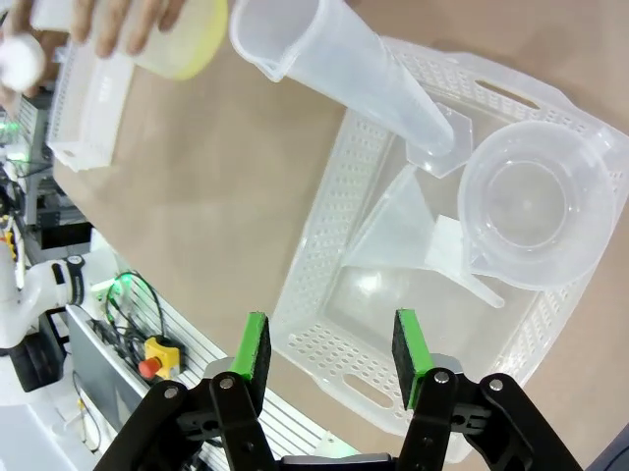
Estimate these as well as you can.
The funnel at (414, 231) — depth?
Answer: The funnel at (414, 231) sits about 32.6 centimetres away.
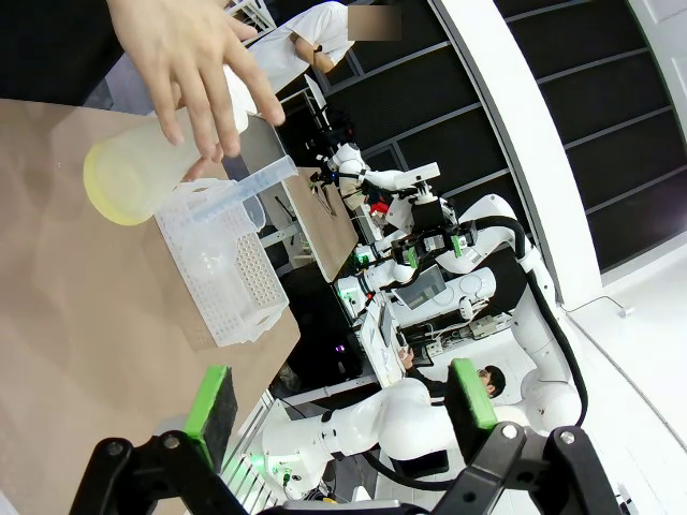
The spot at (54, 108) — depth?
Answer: The spot at (54, 108) sits about 42.4 centimetres away.
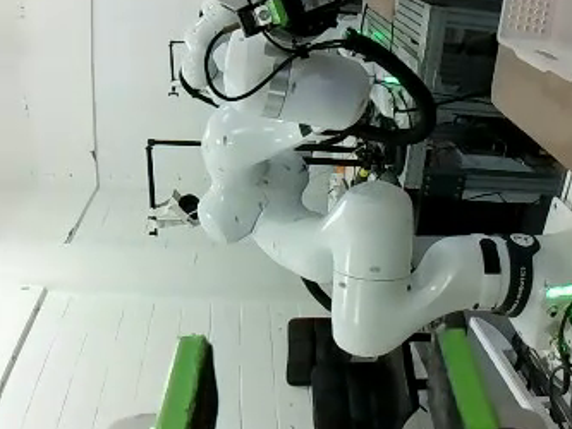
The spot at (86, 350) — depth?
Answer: The spot at (86, 350) sits about 296.0 centimetres away.
